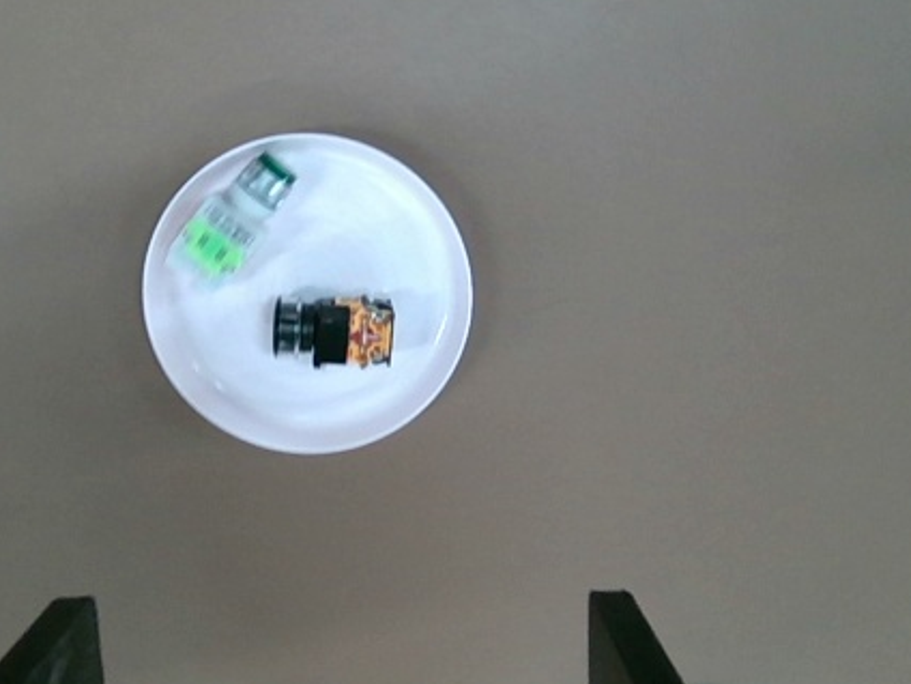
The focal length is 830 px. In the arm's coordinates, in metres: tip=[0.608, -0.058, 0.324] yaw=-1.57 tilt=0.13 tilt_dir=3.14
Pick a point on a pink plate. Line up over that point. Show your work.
Pink plate: at (351, 403)
Going straight down, the gripper lands at: (372, 269)
Error right in the picture: about -0.014 m
Error up in the picture: about -0.081 m
Picture right, in the arm's axes = (cos(yaw), sin(yaw)) = (cos(-1.57), sin(-1.57)) = (0.001, -1.000)
Picture up, in the arm's axes = (-sin(yaw), cos(yaw)) = (1.000, 0.001)
Move = error right * picture right + error up * picture up = -0.014 * (0.001, -1.000) + (-0.081) * (1.000, 0.001) = (-0.081, 0.014) m
New position = tip + move = (0.608, -0.058) + (-0.081, 0.014) = (0.527, -0.044) m
Length of the move = sqrt((-0.081)^2 + 0.014^2) = 0.082 m
Already lined up (within 0.02 m)? 0.082 >= 0.02, so no
